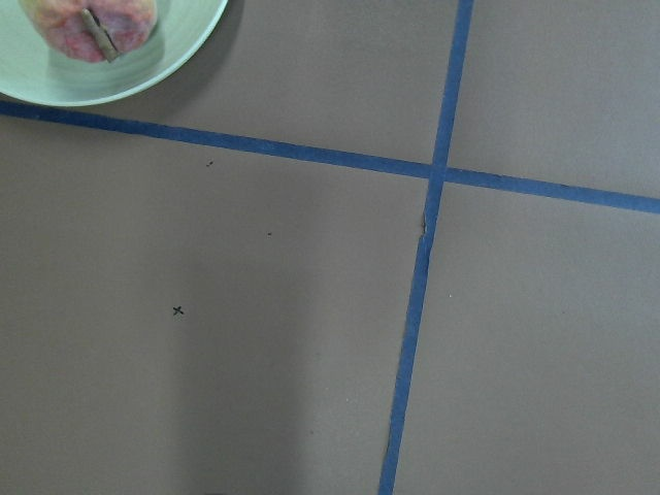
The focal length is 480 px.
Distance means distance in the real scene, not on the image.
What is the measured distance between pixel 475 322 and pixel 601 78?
191 millimetres

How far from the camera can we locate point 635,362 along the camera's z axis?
335 millimetres

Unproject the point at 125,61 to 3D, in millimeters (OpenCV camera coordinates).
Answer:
(-143, -128, 330)

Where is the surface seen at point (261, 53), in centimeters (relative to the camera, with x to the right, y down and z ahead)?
(-4.9, -13.6, 33.7)

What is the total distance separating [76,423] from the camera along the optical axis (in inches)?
13.65

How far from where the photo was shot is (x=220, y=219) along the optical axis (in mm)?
341

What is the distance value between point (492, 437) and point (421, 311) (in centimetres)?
10.3

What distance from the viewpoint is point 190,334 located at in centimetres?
34.3

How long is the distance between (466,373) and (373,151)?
171mm

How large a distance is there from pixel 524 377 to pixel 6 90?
402 millimetres

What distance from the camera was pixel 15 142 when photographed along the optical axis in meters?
0.343

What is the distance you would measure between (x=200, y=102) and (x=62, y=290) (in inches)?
6.63

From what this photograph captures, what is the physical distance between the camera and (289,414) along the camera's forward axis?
34.3 cm

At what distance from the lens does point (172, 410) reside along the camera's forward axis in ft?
1.131

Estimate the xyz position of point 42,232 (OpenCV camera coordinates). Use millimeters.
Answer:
(-209, -10, 344)

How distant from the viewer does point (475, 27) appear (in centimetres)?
33.3

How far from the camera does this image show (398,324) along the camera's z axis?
33.9 centimetres

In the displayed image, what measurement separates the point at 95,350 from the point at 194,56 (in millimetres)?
223
